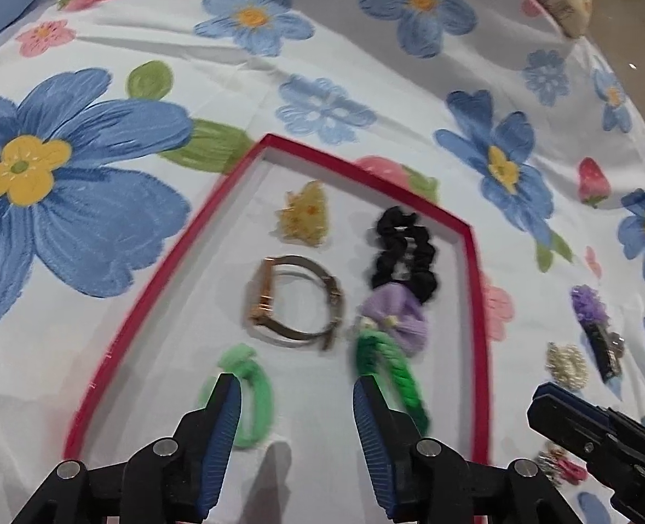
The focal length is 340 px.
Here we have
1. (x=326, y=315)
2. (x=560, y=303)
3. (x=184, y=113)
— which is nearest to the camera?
(x=326, y=315)

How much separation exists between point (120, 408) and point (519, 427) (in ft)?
0.942

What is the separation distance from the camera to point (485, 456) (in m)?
0.160

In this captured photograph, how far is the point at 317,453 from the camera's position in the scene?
15.8cm

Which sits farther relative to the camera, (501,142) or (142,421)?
(501,142)

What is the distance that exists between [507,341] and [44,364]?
0.347 m

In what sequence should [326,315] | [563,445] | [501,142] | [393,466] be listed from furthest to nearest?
[501,142]
[326,315]
[563,445]
[393,466]

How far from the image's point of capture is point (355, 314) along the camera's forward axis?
0.225m

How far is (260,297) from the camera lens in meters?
0.181

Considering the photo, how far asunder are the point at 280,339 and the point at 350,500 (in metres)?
0.102

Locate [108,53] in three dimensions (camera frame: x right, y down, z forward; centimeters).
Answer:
(-22.6, -24.1, 26.4)

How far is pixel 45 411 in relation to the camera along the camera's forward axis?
10.8 centimetres

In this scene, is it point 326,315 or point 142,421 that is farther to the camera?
point 326,315

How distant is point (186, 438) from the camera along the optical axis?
7.5cm

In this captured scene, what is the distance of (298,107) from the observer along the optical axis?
34.9 cm

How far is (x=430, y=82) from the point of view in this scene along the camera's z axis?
43.2 cm

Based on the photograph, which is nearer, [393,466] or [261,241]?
[393,466]

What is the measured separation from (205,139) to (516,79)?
503 mm

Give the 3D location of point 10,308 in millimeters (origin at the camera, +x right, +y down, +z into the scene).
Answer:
(-166, 19, 122)

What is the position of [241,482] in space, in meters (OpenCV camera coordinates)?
(-0.038, 0.105, 0.134)

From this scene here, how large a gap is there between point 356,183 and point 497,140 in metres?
0.349

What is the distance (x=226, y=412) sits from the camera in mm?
93

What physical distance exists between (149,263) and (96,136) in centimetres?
13.2
